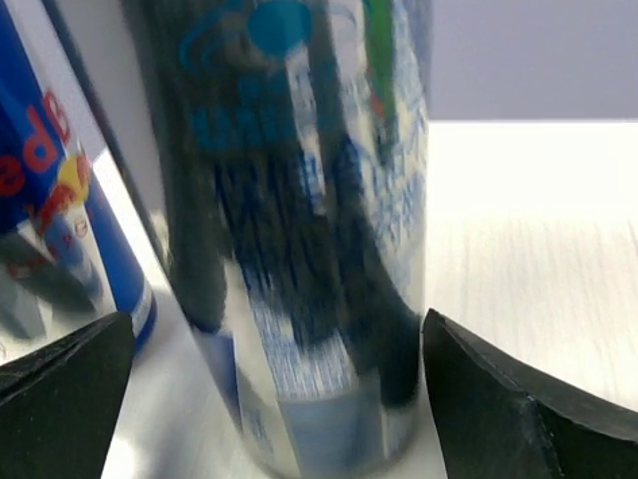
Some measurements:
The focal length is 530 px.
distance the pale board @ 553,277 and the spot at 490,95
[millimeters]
Roughly 213 mm.
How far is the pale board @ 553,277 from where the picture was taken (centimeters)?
Roughly 16.6 cm.
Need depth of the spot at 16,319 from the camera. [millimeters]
Roughly 134 mm.
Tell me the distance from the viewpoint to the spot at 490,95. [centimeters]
Roughly 34.8 cm.
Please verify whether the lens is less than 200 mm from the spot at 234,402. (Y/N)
Y.
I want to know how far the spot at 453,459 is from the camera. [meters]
Roughly 0.118 m.
